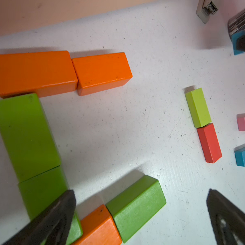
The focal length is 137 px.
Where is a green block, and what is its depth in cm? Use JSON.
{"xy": [136, 205], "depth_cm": 14.1}
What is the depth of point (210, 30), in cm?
29.6
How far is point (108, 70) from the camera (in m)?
0.14
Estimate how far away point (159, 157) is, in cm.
19.4
